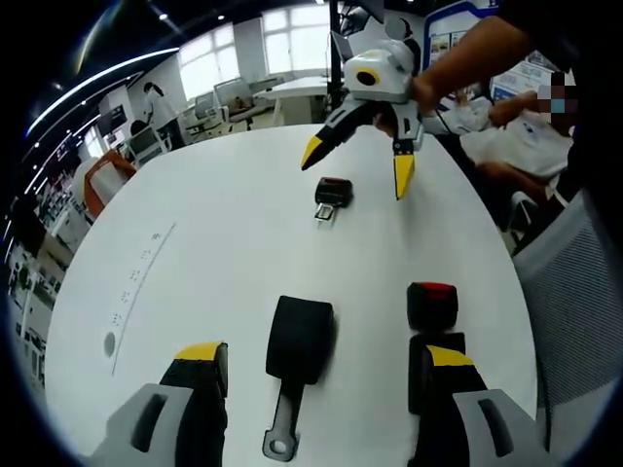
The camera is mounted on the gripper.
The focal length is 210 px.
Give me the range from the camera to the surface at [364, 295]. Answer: It's about 209 millimeters away.
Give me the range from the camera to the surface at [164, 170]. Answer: It's about 496 millimeters away.
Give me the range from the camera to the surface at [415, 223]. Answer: It's about 268 millimeters away.
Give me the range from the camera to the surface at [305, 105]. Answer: It's about 1722 millimeters away.
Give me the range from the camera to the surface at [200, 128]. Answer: It's about 2430 millimeters away.
